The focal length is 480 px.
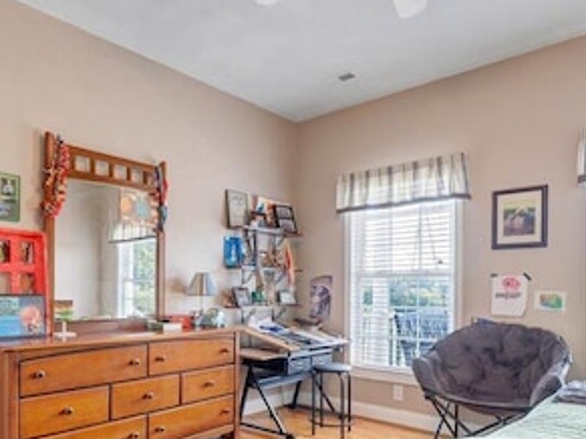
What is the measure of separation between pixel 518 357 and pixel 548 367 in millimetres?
225

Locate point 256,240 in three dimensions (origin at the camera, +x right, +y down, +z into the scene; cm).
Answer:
(-35, 23, 430)

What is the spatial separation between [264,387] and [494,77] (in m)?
3.01

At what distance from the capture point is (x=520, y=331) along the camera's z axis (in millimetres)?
3289

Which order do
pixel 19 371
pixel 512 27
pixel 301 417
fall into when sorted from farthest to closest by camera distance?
pixel 301 417 > pixel 512 27 > pixel 19 371

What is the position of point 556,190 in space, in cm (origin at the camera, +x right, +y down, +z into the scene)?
(173, -14, 343)

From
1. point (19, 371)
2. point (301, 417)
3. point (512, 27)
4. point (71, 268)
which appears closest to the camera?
point (19, 371)

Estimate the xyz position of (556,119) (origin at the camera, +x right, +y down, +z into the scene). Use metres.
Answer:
(1.72, -0.61, 3.50)

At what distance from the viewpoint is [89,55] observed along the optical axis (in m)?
3.18

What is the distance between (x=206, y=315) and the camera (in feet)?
11.6

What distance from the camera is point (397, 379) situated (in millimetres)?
3934

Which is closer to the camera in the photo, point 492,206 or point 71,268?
point 71,268

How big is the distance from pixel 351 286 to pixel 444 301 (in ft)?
2.75

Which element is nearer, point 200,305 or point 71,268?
point 71,268

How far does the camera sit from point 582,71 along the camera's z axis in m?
3.45

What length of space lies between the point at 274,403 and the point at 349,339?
927 millimetres

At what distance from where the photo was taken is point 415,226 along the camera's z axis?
13.5 ft

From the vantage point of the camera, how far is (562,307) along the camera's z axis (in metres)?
3.28

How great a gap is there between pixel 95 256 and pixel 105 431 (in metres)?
1.12

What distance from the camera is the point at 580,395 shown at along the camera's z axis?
88.1 inches

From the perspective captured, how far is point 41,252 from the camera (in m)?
2.71

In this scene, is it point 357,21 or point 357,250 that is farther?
point 357,250

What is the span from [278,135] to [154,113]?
4.80 ft
